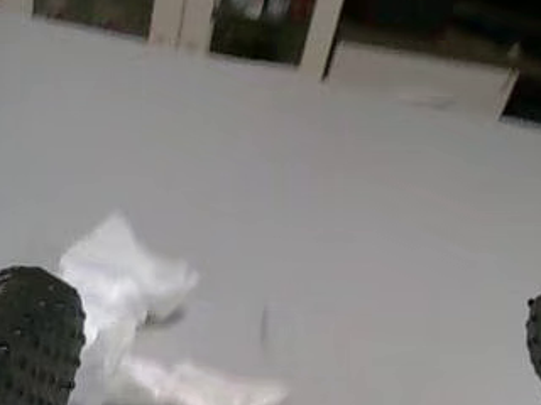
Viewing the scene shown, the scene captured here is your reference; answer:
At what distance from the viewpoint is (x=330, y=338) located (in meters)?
0.275

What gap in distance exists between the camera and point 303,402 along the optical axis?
9.30 inches

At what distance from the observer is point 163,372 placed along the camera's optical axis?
0.208 metres

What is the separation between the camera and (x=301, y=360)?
25.8 cm

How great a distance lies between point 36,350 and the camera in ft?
0.265

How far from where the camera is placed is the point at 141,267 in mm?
250

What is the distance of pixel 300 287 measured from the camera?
0.305m

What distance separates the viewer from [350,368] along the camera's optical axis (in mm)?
261

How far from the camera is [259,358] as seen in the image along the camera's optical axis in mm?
253

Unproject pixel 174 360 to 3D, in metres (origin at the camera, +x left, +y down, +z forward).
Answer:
(0.034, 0.057, 0.243)
